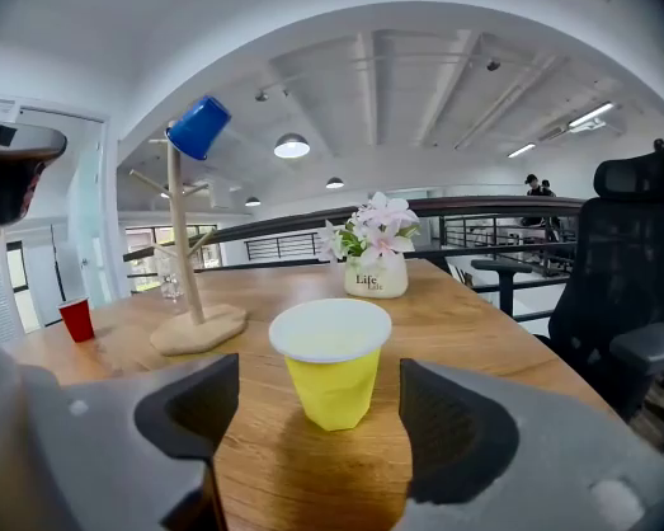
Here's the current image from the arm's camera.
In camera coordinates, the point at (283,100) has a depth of 2.8 m.
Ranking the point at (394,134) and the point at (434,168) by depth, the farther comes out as the point at (434,168).
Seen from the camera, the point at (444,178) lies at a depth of 5.6 m.
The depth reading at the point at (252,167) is 5.3 m.
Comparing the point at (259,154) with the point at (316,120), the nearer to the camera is the point at (316,120).
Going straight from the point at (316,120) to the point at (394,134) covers 2.4 m.
